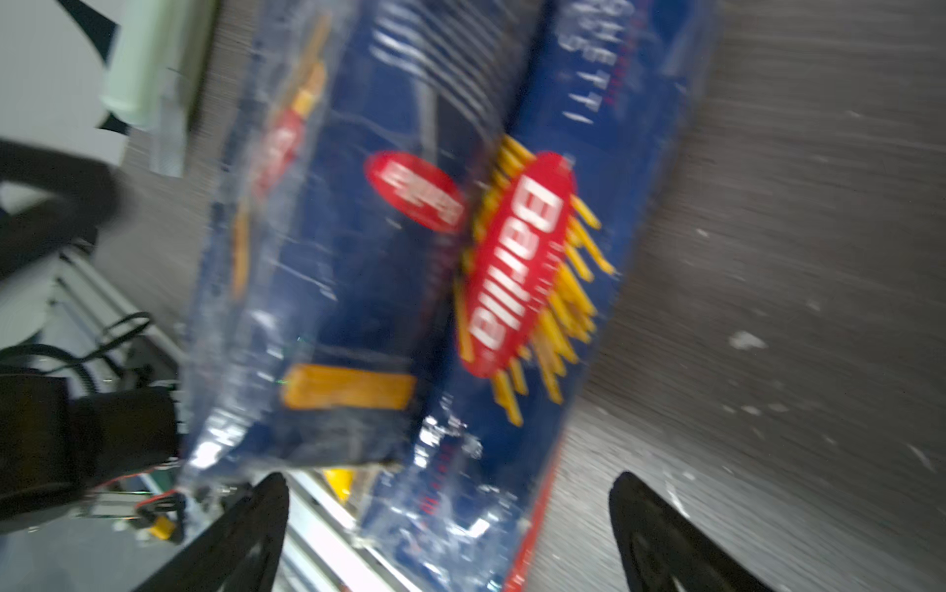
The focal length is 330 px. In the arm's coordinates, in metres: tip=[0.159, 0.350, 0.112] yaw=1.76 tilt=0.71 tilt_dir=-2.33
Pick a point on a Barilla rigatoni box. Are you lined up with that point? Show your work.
Barilla rigatoni box: at (622, 56)
Going straight down, the gripper lands at: (489, 448)
Error right in the picture: about 0.051 m
Error up in the picture: about 0.135 m
Picture right, in the arm's axes = (cos(yaw), sin(yaw)) = (cos(1.76), sin(1.76)) = (-0.188, 0.982)
Picture up, in the arm's axes = (-sin(yaw), cos(yaw)) = (-0.982, -0.188)
Move = error right * picture right + error up * picture up = 0.051 * (-0.188, 0.982) + 0.135 * (-0.982, -0.188) = (-0.142, 0.025) m
Goal = tip + move = (0.159, 0.350) + (-0.142, 0.025) = (0.017, 0.375) m
Length of the move = sqrt((-0.142)^2 + 0.025^2) = 0.144 m
Lined up (within 0.02 m)? 0.144 >= 0.02, so no
